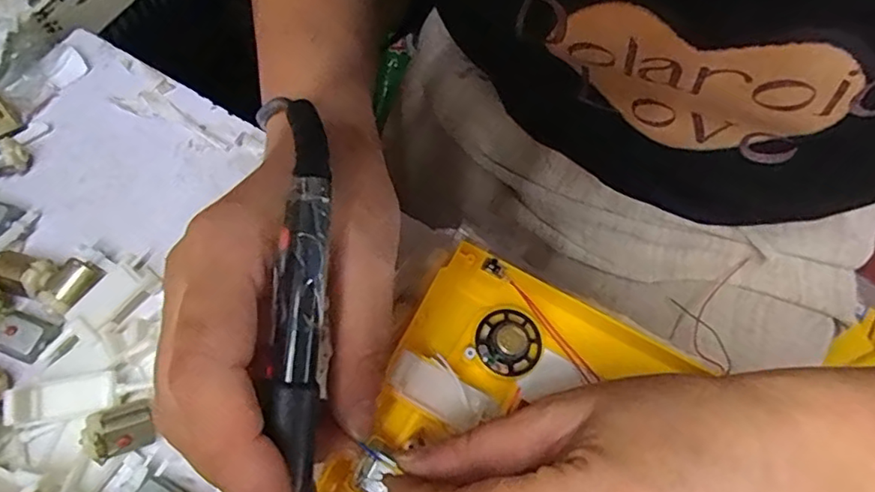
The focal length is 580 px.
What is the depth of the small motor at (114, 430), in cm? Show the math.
Opposite edges: (80, 444), (152, 418)
True size ≈ 3.2 cm
Apparent size = √((152 − 80)² + (444 − 418)²) = 77 px
Depth = focal length × true size ÷ apparent size = 580 × 3.2 ÷ 77 = 24.1 cm
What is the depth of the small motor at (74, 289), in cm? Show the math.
Opposite edges: (90, 262), (46, 306)
True size ≈ 3.0 cm
Apparent size = √((90 − 46)² + (306 − 262)²) = 62 px
Depth = focal length × true size ÷ apparent size = 580 × 3.0 ÷ 62 = 28.1 cm
